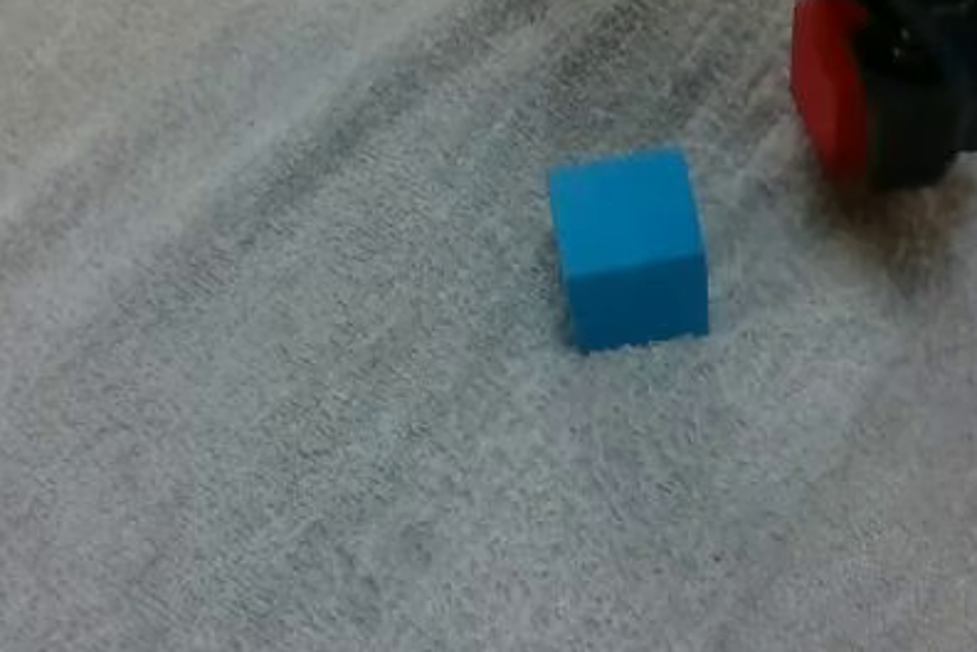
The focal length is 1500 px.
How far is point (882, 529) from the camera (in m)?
0.376
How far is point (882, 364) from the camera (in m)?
0.396
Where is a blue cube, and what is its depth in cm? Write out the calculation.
Position in the image: (625, 216)
Edge pixels: (617, 160), (645, 340)
Size in the image = sqrt((645 - 617)^2 + (340 - 160)^2) = 182 px
Physical size: about 4.9 cm
Distance = focal length * physical size / size in the image = 1500 * 4.9 / 182 = 40.4 cm
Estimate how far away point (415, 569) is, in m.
0.387
